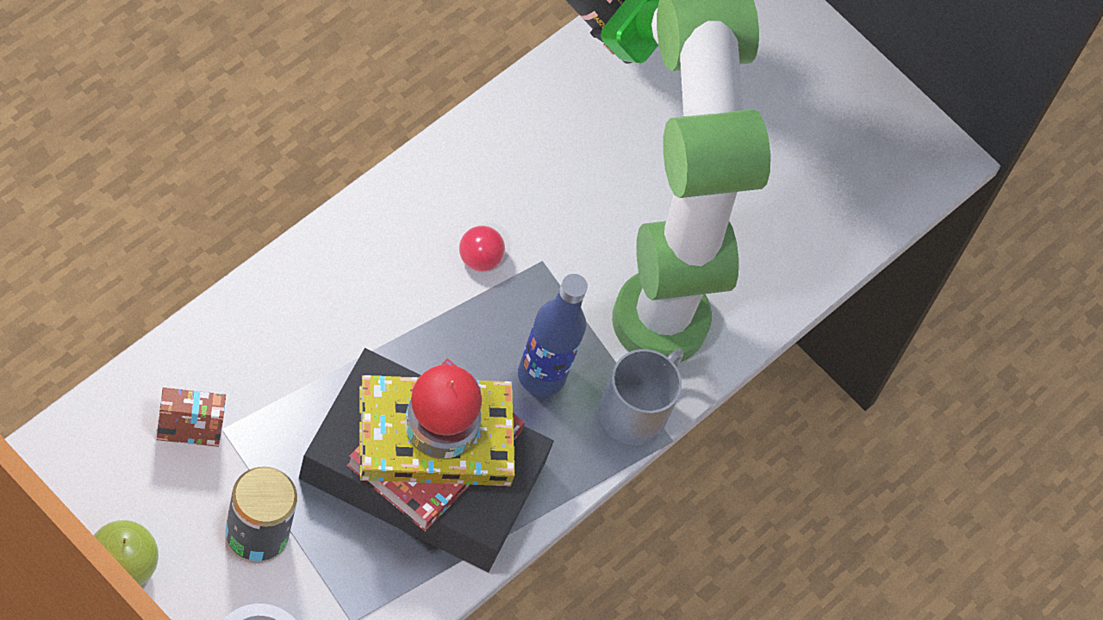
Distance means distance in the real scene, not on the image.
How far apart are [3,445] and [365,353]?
0.743m

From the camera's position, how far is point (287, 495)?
138.39 inches

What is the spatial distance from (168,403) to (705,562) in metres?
1.154

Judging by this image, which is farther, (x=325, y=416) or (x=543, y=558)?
(x=543, y=558)

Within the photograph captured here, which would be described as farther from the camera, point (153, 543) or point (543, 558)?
point (543, 558)

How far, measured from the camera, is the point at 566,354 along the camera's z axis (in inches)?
143.96

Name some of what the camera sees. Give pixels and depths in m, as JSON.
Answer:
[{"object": "bottle", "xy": [554, 339], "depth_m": 3.626}, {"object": "ball", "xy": [482, 248], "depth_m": 3.774}]

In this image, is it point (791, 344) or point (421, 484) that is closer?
point (421, 484)

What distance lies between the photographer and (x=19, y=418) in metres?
4.413

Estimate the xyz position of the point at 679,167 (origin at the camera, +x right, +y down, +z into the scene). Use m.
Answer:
(0.144, -0.160, 3.496)

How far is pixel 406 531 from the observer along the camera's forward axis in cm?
363.7

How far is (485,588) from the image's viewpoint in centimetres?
362.6

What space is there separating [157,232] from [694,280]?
1.208m

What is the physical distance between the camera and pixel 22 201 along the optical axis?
457.5 cm

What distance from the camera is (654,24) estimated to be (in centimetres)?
372.9

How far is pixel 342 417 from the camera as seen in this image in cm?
362.1

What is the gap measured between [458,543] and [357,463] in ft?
0.497

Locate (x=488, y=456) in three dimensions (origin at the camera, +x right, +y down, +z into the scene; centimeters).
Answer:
(-7.3, 16.8, 356.5)
